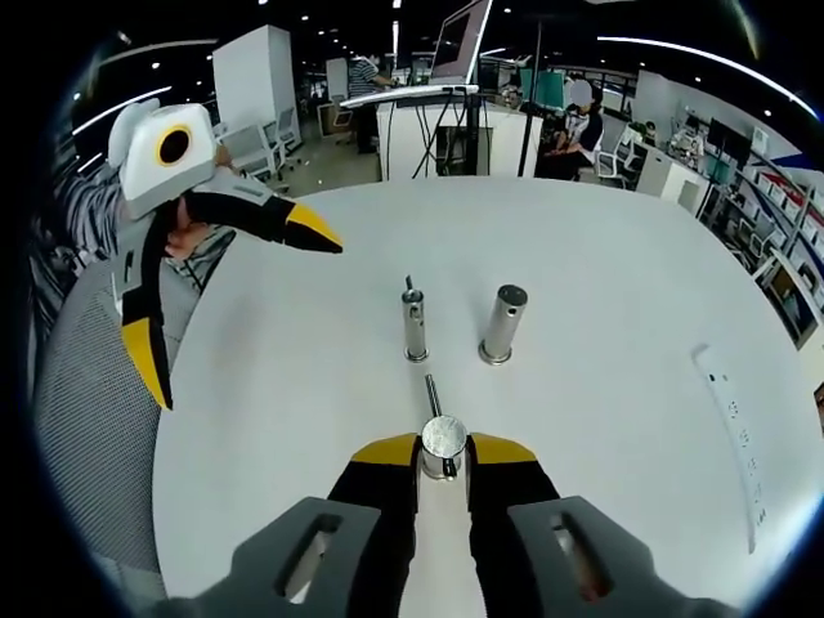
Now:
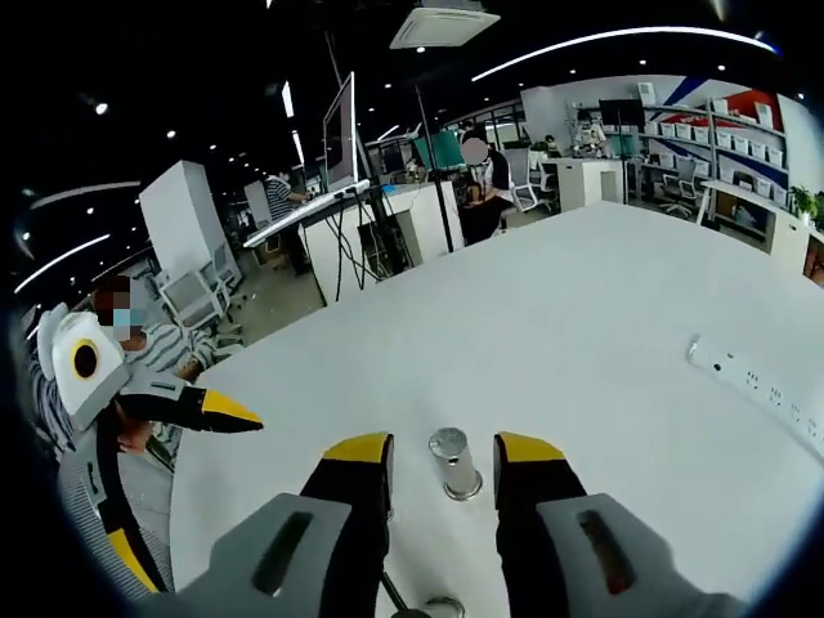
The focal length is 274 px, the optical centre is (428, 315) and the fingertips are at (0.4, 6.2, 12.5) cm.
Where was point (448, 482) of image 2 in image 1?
[487, 340]
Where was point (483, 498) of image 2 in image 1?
[506, 369]
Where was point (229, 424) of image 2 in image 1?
[308, 241]
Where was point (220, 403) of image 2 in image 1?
[307, 218]
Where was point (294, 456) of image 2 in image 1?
[336, 301]
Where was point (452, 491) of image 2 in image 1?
[485, 351]
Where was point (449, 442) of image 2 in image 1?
[513, 295]
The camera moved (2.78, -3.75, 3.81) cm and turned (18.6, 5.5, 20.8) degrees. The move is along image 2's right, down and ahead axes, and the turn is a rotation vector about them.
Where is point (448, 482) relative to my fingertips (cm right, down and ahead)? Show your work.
In image 1: (487, 340)
Lens distortion: too large to triangulate
Depth ≈ 14.1 cm
Right of the camera ≈ 1.2 cm
Down from the camera ≈ 10.0 cm
From the fingertips = (right, down, depth) - fingertips = (1.2, 10.0, 14.1) - (0.4, 6.2, 12.5) = (0.8, 3.8, 1.6) cm
Would the fingertips close on that exact spot? no
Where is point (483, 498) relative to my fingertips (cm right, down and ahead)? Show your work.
In image 1: (506, 369)
Lens distortion: too large to triangulate
Depth ≈ 14.7 cm
Right of the camera ≈ 3.6 cm
Down from the camera ≈ 12.0 cm
From the fingertips = (right, down, depth) - fingertips = (3.6, 12.0, 14.7) - (0.4, 6.2, 12.5) = (3.2, 5.8, 2.2) cm
Would the fingertips close on that exact spot? no
